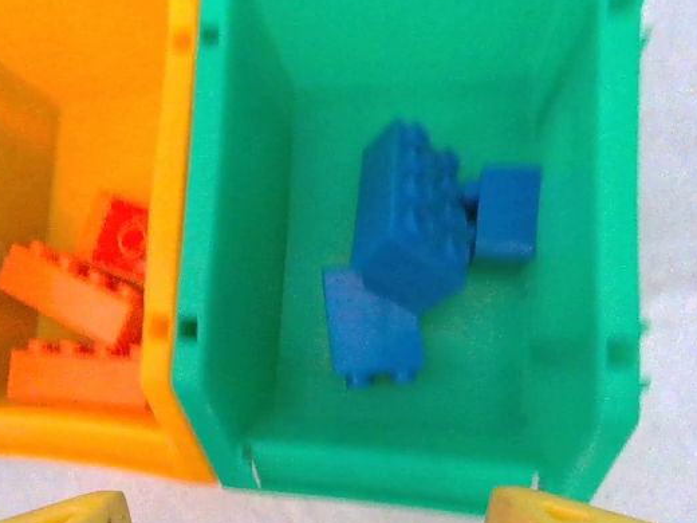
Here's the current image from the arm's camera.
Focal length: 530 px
**Question:** gripper right or left of the green bin at pixel (412, 471)?
**Answer:** Left

**Question:** The orange-yellow bin at pixel (164, 263) to the right of the gripper? True or false?
**Answer:** False

**Question:** Down or up: in the picture, where is the orange-yellow bin at pixel (164, 263) compared with the green bin at pixel (412, 471)?
**Answer:** Up

**Question:** Would the fingertips move past the orange-yellow bin at pixel (164, 263) with the gripper advancing 0.04 m? True or false?
**Answer:** False

